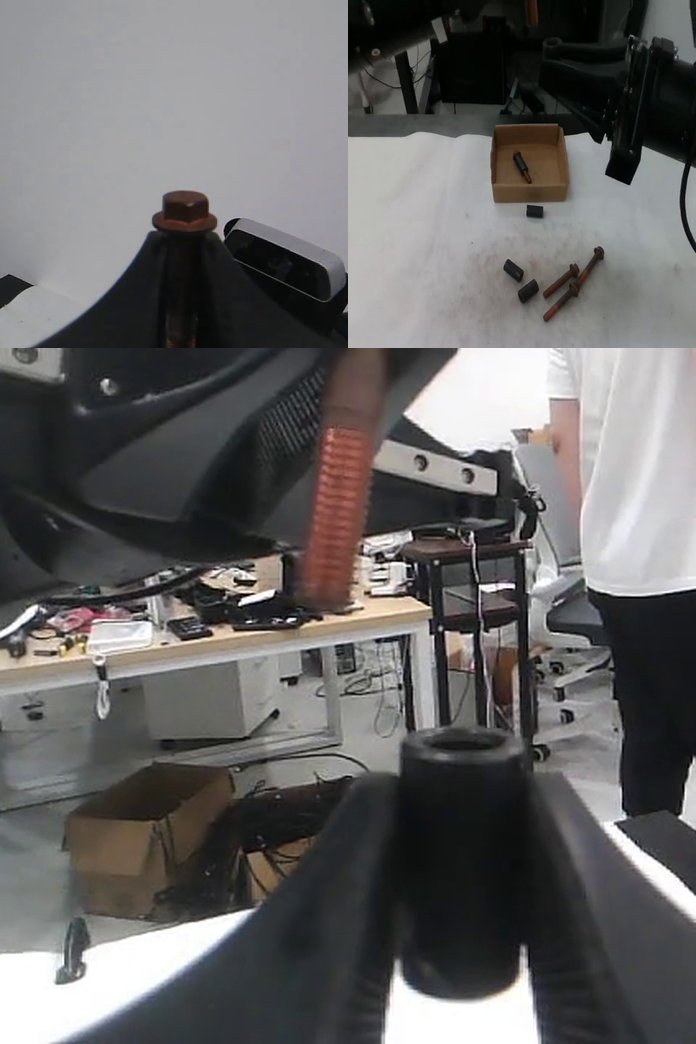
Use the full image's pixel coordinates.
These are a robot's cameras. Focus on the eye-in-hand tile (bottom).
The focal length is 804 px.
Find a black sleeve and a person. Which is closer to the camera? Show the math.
Black sleeve: pixel (461, 873), depth ≈ 10.5 cm
Person: pixel (673, 534), depth ≈ 121.8 cm
Comparison: 10.5 < 121.8
Answer: black sleeve
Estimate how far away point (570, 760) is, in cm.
265.9
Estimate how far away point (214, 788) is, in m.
2.08
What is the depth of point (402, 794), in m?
0.11
